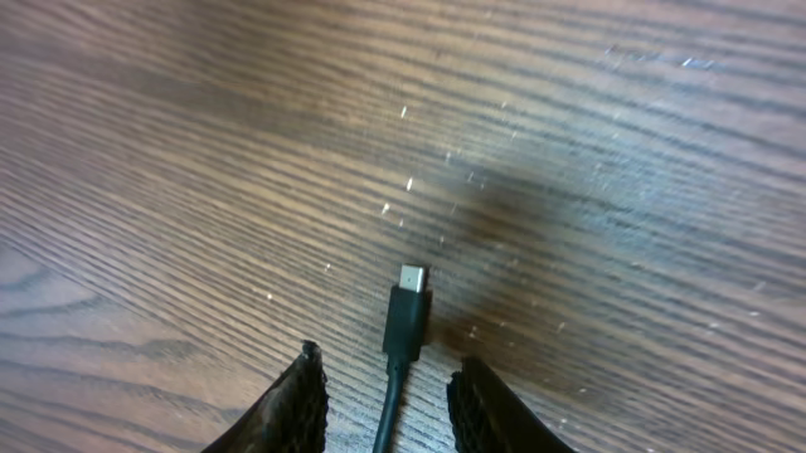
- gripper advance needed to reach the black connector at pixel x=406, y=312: 0.028 m
